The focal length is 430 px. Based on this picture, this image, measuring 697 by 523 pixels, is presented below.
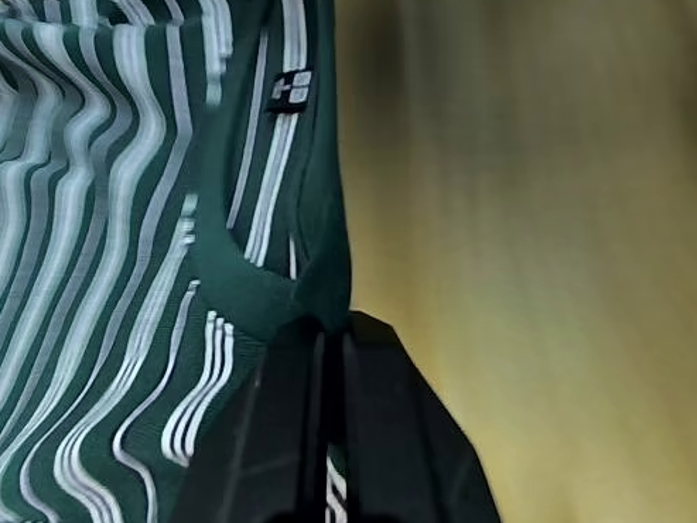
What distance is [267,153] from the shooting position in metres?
0.137

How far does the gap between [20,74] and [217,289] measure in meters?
0.158

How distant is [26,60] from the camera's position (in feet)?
0.617

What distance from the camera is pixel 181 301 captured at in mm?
130

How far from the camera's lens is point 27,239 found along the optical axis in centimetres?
16.3

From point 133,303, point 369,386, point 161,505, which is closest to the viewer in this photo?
point 369,386

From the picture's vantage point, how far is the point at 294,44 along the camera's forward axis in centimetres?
14.8

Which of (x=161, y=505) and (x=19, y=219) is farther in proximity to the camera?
(x=19, y=219)

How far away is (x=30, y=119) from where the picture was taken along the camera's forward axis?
0.182 m

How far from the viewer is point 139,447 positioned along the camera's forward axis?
0.113 metres

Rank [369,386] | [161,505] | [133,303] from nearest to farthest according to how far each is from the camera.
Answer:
[369,386] < [161,505] < [133,303]

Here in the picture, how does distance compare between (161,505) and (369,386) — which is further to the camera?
(161,505)

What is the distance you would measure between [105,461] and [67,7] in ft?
0.667

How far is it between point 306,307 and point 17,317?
12.4 centimetres

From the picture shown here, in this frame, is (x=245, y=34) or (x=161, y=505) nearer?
(x=161, y=505)

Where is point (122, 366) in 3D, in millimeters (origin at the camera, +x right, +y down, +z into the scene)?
(-71, 33, 129)

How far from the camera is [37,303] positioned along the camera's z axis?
0.151m

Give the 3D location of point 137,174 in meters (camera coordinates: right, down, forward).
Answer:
(-0.079, -0.032, 0.157)

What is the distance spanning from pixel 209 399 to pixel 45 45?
176mm

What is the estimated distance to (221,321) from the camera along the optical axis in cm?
12.0

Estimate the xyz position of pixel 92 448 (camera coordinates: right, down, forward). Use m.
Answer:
(-0.074, 0.054, 0.118)

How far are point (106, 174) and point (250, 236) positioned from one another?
7.8 centimetres

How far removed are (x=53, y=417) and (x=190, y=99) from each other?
0.119m
